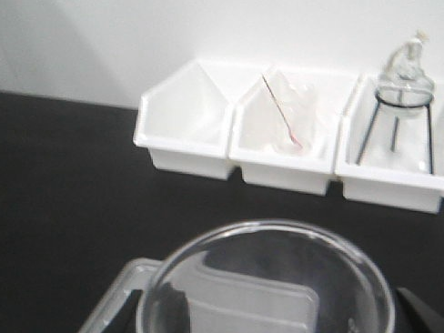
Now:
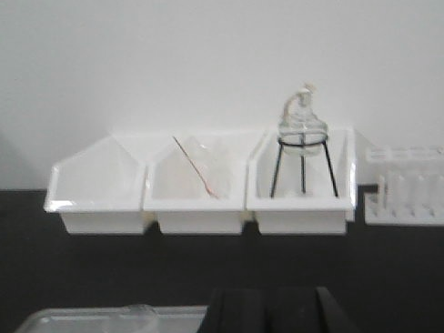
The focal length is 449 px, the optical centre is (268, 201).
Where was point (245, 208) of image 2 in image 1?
[333, 172]
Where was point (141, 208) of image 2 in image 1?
[227, 156]
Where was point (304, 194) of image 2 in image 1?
[393, 152]
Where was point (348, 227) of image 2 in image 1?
[441, 206]
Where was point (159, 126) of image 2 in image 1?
[247, 58]
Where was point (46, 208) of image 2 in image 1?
[136, 142]
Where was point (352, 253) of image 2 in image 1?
[441, 236]
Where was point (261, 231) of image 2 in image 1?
[346, 196]
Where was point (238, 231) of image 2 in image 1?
[322, 192]
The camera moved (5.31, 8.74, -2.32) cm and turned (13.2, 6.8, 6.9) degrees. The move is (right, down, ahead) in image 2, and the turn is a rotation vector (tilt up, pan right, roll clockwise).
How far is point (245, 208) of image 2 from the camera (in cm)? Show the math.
Same point in image 1: (333, 172)
Lens distortion: small
With the camera's turn undone = (333, 172) rotated by (-13.2, -6.8, -6.9) degrees = (282, 271)
Disparity in y = 271 - 208 = 63 px
Pixels from centre = 271 - 201 = 70 px
Depth = (focal length · move down - pixels from centre · move ahead) / disparity = (449 · 8.74 - 70 · (-2.32)) / 63 = (3924.26 - (-162.4)) / 63 = 4086.66 / 63 = 64.9 cm
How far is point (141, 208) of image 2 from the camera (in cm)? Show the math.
Same point in image 1: (227, 156)
Lens distortion: small
With the camera's turn undone = (227, 156) rotated by (-13.2, -6.8, -6.9) degrees = (173, 269)
Disparity in y = 269 - 208 = 61 px
Pixels from centre = 269 - 201 = 68 px
Depth = (focal length · move down - pixels from centre · move ahead) / disparity = (449 · 8.74 - 68 · (-2.32)) / 61 = (3924.26 - (-157.76)) / 61 = 4082.02 / 61 = 66.9 cm
